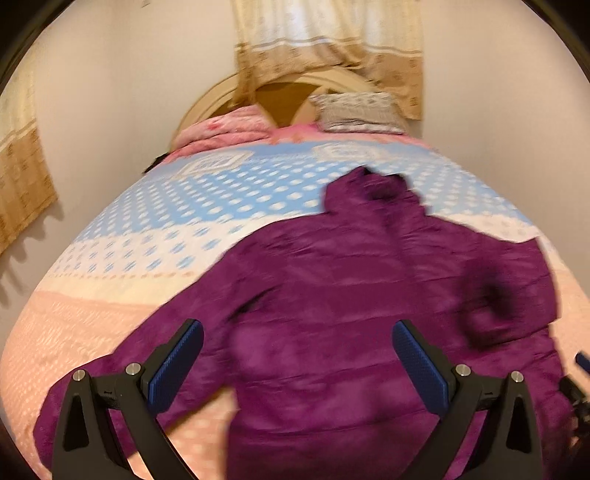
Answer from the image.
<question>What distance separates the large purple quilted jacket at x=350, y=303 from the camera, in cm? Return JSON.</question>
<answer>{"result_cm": 23.6}</answer>
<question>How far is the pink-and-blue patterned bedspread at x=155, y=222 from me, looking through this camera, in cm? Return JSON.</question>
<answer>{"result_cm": 48.7}</answer>
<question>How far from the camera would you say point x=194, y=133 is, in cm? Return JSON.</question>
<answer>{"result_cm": 106.0}</answer>
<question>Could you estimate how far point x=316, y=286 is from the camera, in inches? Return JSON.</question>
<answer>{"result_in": 10.2}</answer>
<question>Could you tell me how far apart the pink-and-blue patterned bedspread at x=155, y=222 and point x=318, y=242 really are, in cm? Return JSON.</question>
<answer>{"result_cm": 42.2}</answer>
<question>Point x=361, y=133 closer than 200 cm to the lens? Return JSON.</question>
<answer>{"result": true}</answer>
